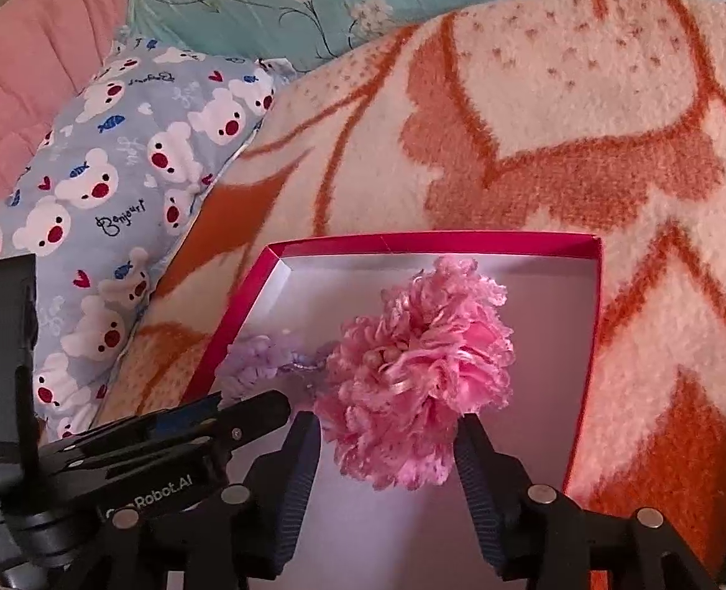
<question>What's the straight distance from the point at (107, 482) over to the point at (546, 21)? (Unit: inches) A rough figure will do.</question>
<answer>Approx. 14in</answer>
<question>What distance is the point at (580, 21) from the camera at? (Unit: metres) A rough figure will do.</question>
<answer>Approx. 0.20m</answer>
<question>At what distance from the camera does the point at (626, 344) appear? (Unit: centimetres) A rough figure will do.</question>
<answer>Approx. 14cm</answer>
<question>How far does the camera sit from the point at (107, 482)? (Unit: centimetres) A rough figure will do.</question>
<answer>Approx. 9cm</answer>
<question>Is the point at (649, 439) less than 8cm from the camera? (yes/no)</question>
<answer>No</answer>
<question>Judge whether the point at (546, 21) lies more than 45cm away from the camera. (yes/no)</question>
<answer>No</answer>
